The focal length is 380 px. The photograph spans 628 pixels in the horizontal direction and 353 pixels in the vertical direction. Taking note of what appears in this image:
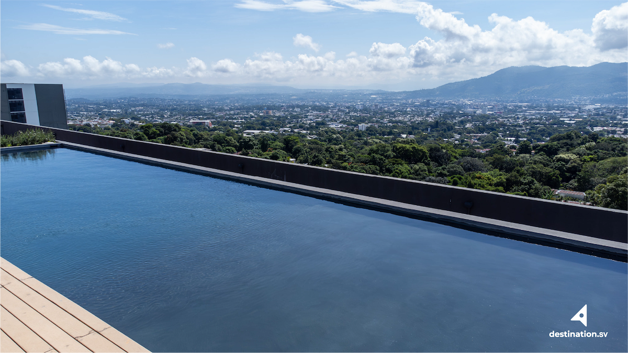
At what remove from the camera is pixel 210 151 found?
364 inches

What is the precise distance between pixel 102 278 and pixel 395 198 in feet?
14.1

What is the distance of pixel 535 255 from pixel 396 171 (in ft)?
104

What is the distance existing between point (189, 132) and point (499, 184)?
30.5 m

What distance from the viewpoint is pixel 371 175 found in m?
6.56

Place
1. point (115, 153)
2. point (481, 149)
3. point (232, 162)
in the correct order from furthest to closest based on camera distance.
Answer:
point (481, 149) → point (115, 153) → point (232, 162)

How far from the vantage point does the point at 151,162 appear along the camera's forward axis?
32.6ft

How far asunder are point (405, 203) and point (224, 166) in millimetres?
4393

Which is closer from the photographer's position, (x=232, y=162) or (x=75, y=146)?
(x=232, y=162)

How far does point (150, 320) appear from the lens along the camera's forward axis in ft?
10.5

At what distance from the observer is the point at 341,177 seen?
679 cm

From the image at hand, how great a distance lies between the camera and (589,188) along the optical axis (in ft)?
113

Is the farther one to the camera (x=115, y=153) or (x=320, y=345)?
(x=115, y=153)

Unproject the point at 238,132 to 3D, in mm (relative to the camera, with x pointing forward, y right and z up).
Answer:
(71688, -14421, 8483)

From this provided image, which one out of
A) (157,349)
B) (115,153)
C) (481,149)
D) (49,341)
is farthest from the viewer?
(481,149)

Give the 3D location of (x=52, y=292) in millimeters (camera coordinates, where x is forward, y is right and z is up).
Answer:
(3086, -2150, -949)

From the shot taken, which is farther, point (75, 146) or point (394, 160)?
point (394, 160)

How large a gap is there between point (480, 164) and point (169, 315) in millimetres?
46025

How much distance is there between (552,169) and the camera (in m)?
39.7

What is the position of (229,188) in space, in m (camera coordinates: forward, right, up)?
(7.72, -1.74, -0.25)

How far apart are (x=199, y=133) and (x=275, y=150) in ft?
28.3

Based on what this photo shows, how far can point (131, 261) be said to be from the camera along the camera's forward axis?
4383mm

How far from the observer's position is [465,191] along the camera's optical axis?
5.51m
